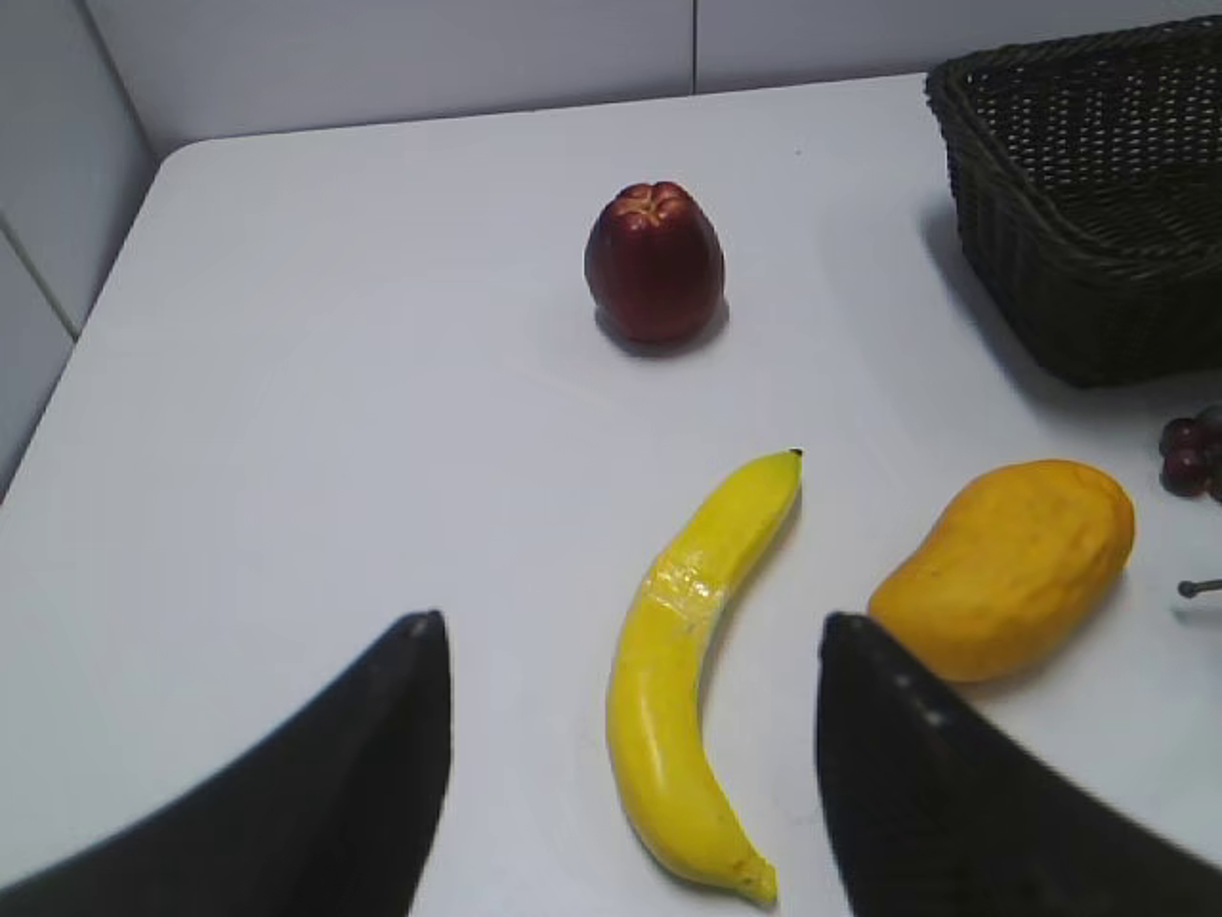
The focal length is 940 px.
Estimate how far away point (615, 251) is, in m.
0.465
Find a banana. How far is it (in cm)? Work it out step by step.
Position in the image: (692, 669)
Opposite edges: (687, 880), (709, 495)
Size in the image = sqrt((709 - 687)^2 + (880 - 495)^2) = 386 px
Actual size: about 14.9 cm
Distance from the camera = focal length * actual size / size in the image = 940 * 14.9 / 386 = 36.3 cm
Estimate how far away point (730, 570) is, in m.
0.372
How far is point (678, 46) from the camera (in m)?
0.660
